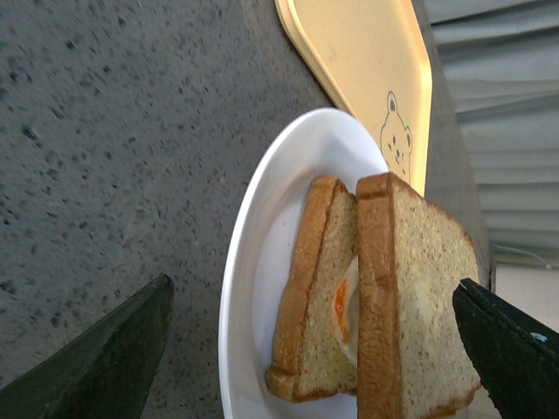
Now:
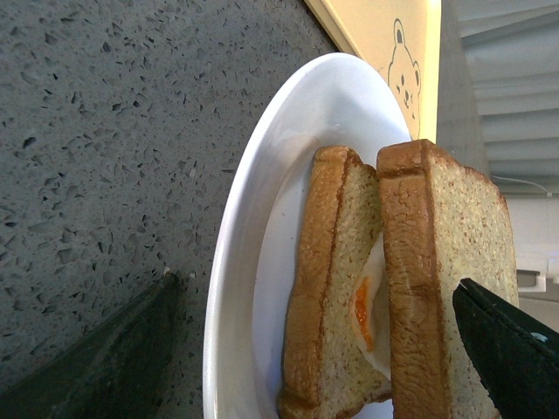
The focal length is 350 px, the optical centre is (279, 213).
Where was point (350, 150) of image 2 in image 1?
[338, 179]
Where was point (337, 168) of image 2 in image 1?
[327, 192]
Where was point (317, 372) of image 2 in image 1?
[300, 347]
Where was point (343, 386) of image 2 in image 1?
[321, 367]
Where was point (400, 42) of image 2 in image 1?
[393, 110]
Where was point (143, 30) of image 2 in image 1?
[202, 83]
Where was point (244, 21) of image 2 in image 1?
[267, 82]
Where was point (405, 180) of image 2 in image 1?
[375, 200]
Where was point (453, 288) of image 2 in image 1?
[410, 286]
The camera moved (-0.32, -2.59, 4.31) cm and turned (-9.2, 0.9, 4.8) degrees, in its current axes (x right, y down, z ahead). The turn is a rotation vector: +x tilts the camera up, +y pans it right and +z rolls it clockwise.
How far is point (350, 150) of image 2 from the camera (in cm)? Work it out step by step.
In image 1: (338, 179)
Lens distortion: small
With the camera's turn undone = (338, 179) rotated by (9.2, -0.9, -4.8) degrees = (329, 116)
Disparity in y = 116 - 150 = -34 px
Pixels from centre = 116 - 213 = -97 px
Depth = (focal length * move down - pixels from centre * move ahead) / disparity = (350 * (-2.59) - (-97) * 4.31) / (-34) = (-906.5 - (-418.07)) / (-34) = -488.43 / (-34) = 14.4 cm
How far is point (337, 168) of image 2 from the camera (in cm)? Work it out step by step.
In image 1: (327, 192)
Lens distortion: small
With the camera's turn undone = (327, 192) rotated by (9.2, -0.9, -4.8) degrees = (318, 131)
Disparity in y = 131 - 168 = -37 px
Pixels from centre = 131 - 213 = -82 px
Depth = (focal length * move down - pixels from centre * move ahead) / disparity = (350 * (-2.59) - (-82) * 4.31) / (-37) = (-906.5 - (-353.42)) / (-37) = -553.08 / (-37) = 14.9 cm
